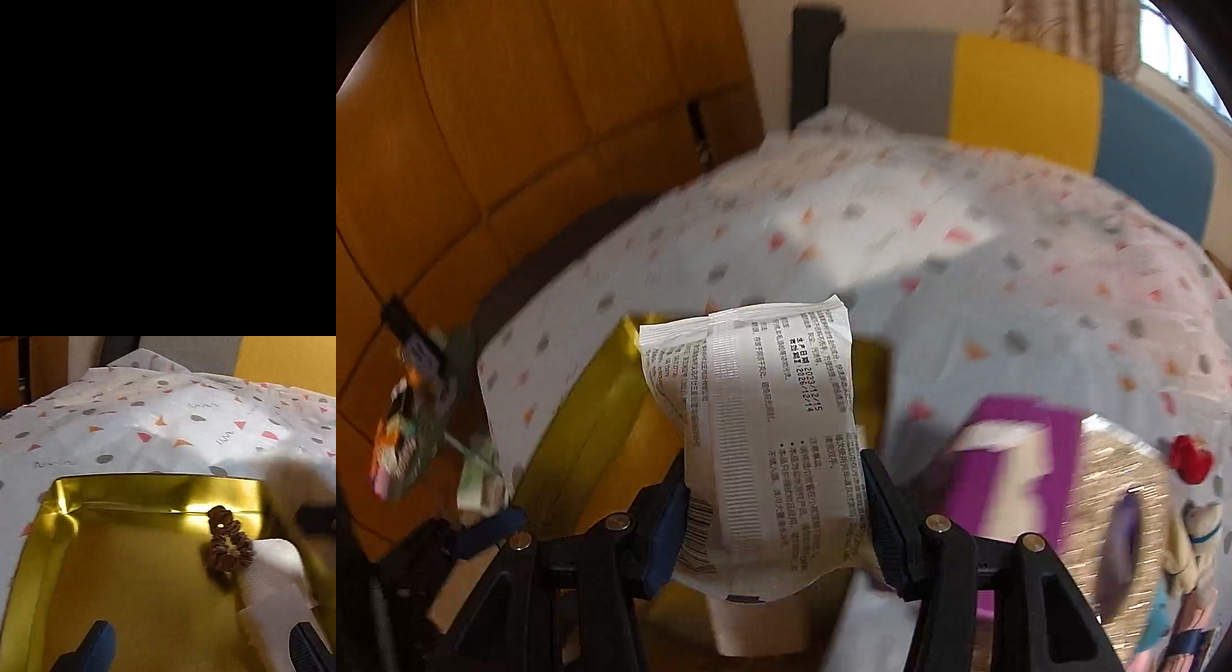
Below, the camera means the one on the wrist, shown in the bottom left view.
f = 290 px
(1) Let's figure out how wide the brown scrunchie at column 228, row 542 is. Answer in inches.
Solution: about 1.5 in
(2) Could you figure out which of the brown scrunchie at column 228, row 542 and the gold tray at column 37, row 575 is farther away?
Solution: the brown scrunchie
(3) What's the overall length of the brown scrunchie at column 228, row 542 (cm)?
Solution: about 6.0 cm
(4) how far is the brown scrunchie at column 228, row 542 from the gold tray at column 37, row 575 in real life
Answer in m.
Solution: about 0.190 m
